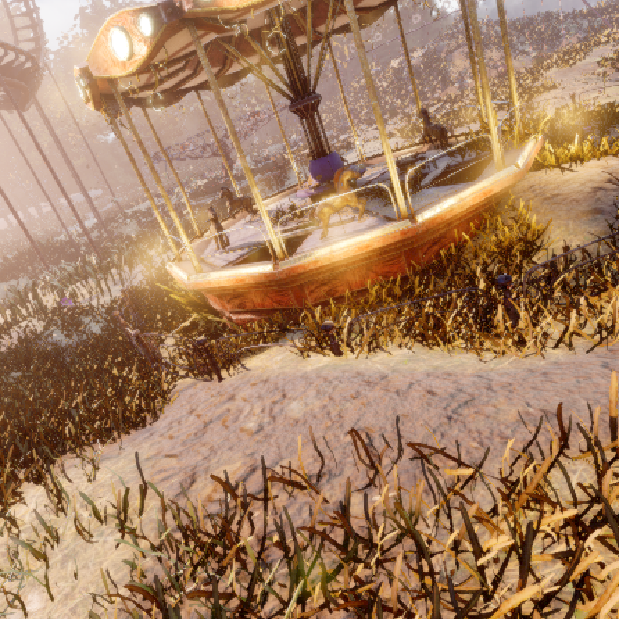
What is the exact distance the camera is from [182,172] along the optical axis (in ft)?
239

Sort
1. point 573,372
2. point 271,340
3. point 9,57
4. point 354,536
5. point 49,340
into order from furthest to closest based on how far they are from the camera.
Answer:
point 9,57 → point 49,340 → point 271,340 → point 573,372 → point 354,536

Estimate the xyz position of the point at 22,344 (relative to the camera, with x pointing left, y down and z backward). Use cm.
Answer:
(731, 89, -1091)

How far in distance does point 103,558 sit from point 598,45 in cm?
3685

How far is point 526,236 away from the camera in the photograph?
659 centimetres

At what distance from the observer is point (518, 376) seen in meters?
3.82

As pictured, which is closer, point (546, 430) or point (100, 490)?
point (546, 430)

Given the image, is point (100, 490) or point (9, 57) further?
point (9, 57)

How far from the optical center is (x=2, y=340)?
11546 mm

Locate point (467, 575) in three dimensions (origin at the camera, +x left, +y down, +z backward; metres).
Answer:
(-0.76, 1.30, -2.22)

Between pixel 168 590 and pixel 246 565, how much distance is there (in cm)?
50

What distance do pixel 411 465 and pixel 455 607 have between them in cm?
127

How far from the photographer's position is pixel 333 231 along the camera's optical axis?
25.6 ft

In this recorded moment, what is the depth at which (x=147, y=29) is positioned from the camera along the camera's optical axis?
5462mm

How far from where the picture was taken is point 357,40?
18.3ft

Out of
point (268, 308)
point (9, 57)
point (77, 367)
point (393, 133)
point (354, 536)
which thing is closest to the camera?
point (354, 536)

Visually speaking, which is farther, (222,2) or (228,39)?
(228,39)

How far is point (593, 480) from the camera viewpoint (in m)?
2.58

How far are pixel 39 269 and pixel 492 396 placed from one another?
27.1 meters

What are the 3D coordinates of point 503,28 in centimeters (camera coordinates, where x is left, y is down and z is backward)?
(-326, -477, -774)

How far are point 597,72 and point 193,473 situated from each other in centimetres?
2782

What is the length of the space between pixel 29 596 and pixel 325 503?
79.6 inches

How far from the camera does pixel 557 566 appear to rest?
7.07ft
